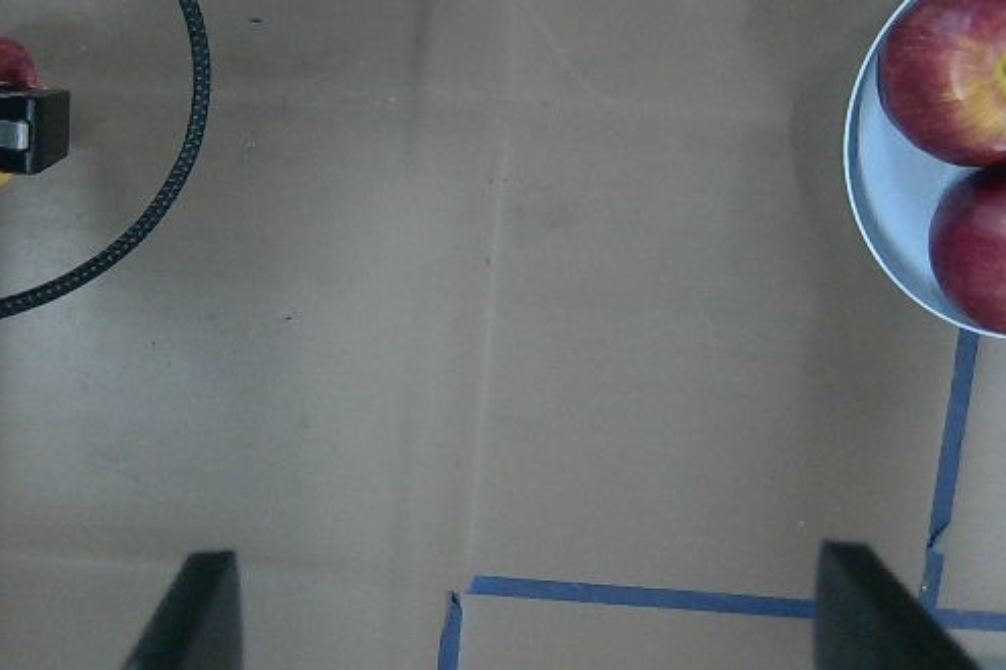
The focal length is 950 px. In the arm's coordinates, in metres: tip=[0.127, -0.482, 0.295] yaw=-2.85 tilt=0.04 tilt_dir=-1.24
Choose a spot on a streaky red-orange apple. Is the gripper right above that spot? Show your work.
Streaky red-orange apple: pixel (988, 60)
Where the gripper would land: (484, 314)
Error right in the picture ≈ 0.197 m
Error up in the picture ≈ 0.107 m
Picture right, in the arm's axes = (cos(yaw), sin(yaw)) = (cos(-2.85), sin(-2.85)) = (-0.958, -0.287)
Picture up, in the arm's axes = (-sin(yaw), cos(yaw)) = (0.287, -0.958)
Move = error right * picture right + error up * picture up = 0.197 * (-0.958, -0.287) + 0.107 * (0.287, -0.958) = (-0.158, -0.159) m
Target = tip + move = (0.127, -0.482) + (-0.158, -0.159) = (-0.031, -0.641) m
Length of the move = sqrt((-0.158)^2 + (-0.159)^2) = 0.224 m
Lined up (within 0.02 m)? 0.224 >= 0.02, so no
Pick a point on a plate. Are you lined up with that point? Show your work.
Plate: pixel (899, 186)
Where the gripper would land: (484, 314)
Error right in the picture ≈ 0.193 m
Error up in the picture ≈ 0.057 m
Picture right, in the arm's axes = (cos(yaw), sin(yaw)) = (cos(-2.85), sin(-2.85)) = (-0.958, -0.287)
Picture up, in the arm's axes = (-sin(yaw), cos(yaw)) = (0.287, -0.958)
Move = error right * picture right + error up * picture up = 0.193 * (-0.958, -0.287) + 0.057 * (0.287, -0.958) = (-0.169, -0.110) m
Target = tip + move = (0.127, -0.482) + (-0.169, -0.110) = (-0.042, -0.592) m
Length of the move = sqrt((-0.169)^2 + (-0.110)^2) = 0.202 m
Lined up (within 0.02 m)? 0.202 >= 0.02, so no
